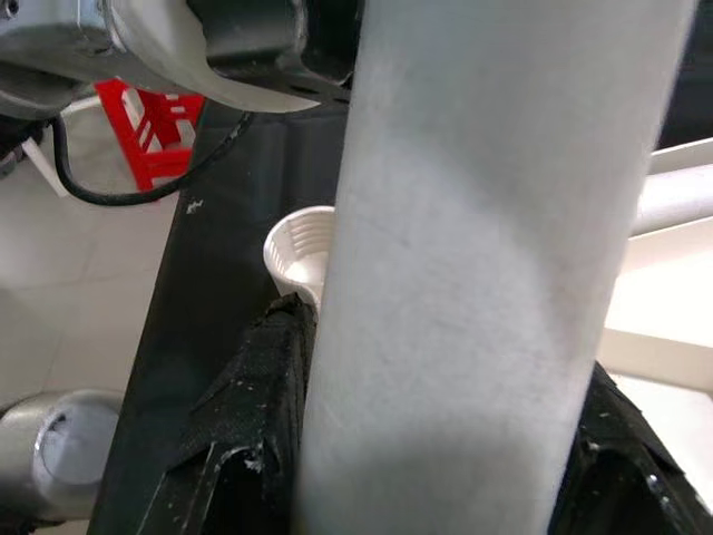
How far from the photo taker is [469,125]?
0.167 ft

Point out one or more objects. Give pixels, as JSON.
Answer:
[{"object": "red plastic stool", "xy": [150, 128]}]

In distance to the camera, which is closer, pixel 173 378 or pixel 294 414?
pixel 294 414

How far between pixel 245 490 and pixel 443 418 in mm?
29

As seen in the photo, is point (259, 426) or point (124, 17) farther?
point (124, 17)

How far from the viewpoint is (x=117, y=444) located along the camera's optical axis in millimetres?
219

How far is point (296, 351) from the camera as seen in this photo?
76mm

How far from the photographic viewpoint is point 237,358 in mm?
74

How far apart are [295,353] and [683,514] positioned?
5.6cm

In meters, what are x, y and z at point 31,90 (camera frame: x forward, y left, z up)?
(0.168, 0.121, 0.063)

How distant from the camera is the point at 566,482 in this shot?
6.3 cm

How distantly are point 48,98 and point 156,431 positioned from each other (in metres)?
0.156

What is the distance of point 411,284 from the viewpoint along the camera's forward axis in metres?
0.054

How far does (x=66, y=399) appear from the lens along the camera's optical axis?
326 mm

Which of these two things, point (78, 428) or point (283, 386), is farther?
point (78, 428)

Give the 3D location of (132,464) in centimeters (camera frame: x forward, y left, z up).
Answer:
(21.2, 10.6, -9.7)

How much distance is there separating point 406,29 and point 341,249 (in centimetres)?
2.8

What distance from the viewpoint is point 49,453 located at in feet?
0.995
